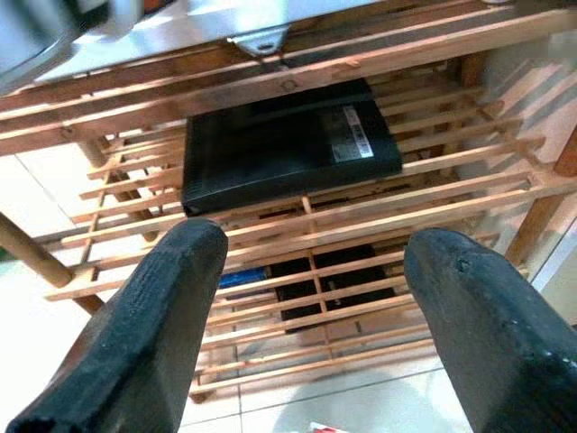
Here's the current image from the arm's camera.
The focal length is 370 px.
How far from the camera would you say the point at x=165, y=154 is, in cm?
I'd estimate 55.8 centimeters.
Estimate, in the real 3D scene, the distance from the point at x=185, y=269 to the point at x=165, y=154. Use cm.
My estimate is 52.4 centimeters.
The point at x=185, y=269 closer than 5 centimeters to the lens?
No
